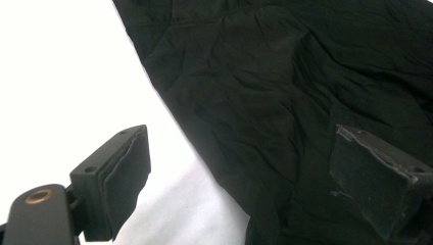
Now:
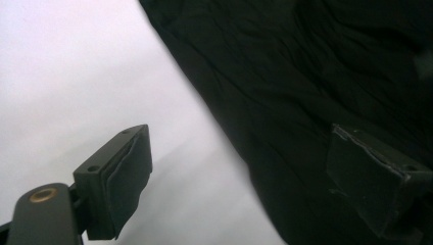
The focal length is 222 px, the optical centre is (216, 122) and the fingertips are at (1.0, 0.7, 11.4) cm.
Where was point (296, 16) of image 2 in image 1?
[294, 62]
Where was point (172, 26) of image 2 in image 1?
[174, 87]
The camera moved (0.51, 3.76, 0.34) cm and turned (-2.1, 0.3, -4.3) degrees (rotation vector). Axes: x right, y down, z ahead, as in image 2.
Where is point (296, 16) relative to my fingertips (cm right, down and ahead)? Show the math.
Match in image 1: (294, 62)
Lens distortion: small
Without the rotation = (294, 62) rotated by (2.1, -0.3, 4.3) degrees = (298, 59)
Parallax in y = 59 − 16 = 43 px
Pixels from centre = 59 − 122 = -63 px
Depth = (focal length × move down − pixels from centre × move ahead) ÷ parallax = (222 × 3.76 − (-63) × 0.34) ÷ 43 = (834.72 − (-21.42)) ÷ 43 = 856.14 ÷ 43 = 19.9 cm
Right of the camera = (x − centre x) × depth ÷ focal length = (296 − 216) × 19.9 ÷ 222 = 7.2 cm
Down from the camera = (y − centre y) × depth ÷ focal length = (16 − 122) × 19.9 ÷ 222 = -9.5 cm
Offset = (right, down, depth) − fingertips = (7.2, -9.5, 19.9) − (1.0, 0.7, 11.4) = (6.2, -10.2, 8.5) cm
Between the fingers? no
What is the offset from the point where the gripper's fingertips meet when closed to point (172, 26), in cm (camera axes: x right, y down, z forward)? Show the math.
Match in image 1: (174, 87)
Lens distortion: small
Without the rotation = (174, 87) rotated by (2.1, -0.3, 4.3) degrees = (176, 75)
Parallax in y = 75 − 26 = 49 px
Pixels from centre = 75 − 122 = -47 px
Depth = (focal length × move down − pixels from centre × move ahead) ÷ parallax = (222 × 3.76 − (-47) × 0.34) ÷ 49 = (834.72 − (-15.98)) ÷ 49 = 850.7 ÷ 49 = 17.4 cm
Right of the camera = (x − centre x) × depth ÷ focal length = (172 − 216) × 17.4 ÷ 222 = -3.4 cm
Down from the camera = (y − centre y) × depth ÷ focal length = (26 − 122) × 17.4 ÷ 222 = -7.5 cm
Offset = (right, down, depth) − fingertips = (-3.4, -7.5, 17.4) − (1.0, 0.7, 11.4) = (-4.4, -8.2, 6.0) cm
Between the fingers? no
